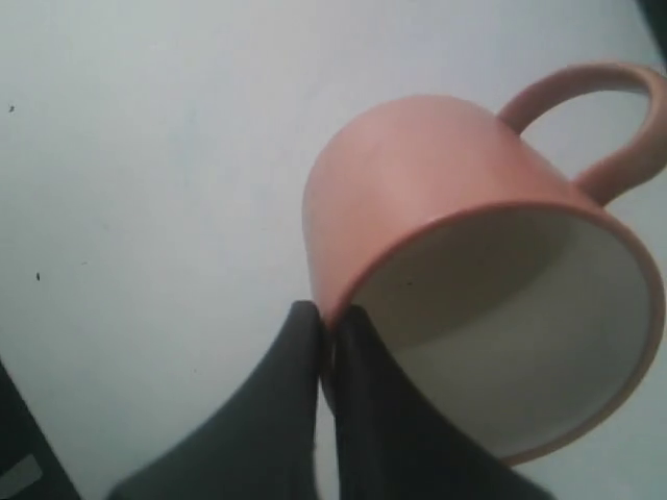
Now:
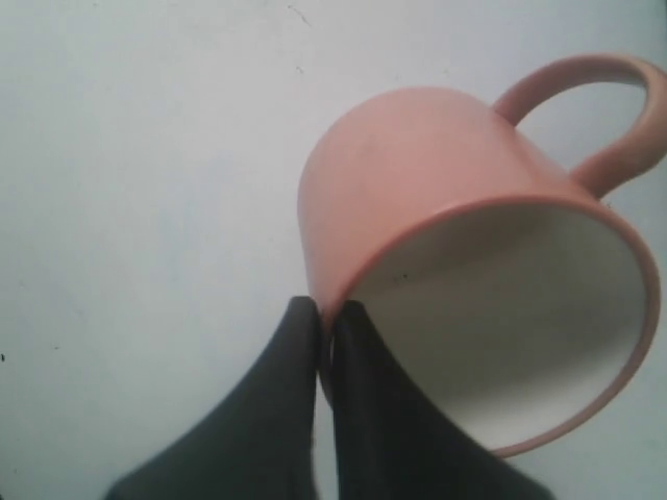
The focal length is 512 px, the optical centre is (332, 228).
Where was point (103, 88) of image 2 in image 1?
[114, 35]
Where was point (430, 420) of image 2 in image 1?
on the gripper
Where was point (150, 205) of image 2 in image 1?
[159, 127]
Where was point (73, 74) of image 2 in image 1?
[90, 28]
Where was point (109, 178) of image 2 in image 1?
[124, 108]
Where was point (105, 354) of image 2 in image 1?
[132, 266]
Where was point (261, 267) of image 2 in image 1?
[257, 170]
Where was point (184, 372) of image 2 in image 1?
[202, 275]
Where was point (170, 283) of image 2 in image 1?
[182, 194]
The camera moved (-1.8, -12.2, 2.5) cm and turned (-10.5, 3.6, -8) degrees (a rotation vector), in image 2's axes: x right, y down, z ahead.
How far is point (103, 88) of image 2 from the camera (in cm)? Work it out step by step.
Same point in image 1: (114, 35)
Lens distortion: small
Without the rotation = (114, 35) rotated by (10.5, -3.6, 8) degrees = (91, -125)
Shift in y = -125 − 88 = -213 px
Pixels from centre = -125 − 228 = -353 px
Depth = (focal length × move down − pixels from centre × move ahead) ÷ shift = (512 × (-12.2) − (-353) × 2.5) ÷ (-213) = (-6246.4 − (-882.5)) ÷ (-213) = -5363.9 ÷ (-213) = 25.2 cm
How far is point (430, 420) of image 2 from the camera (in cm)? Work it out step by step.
Same point in image 1: it moves with the camera, so can't triangulate
Estimated depth ≈ 8.0 cm
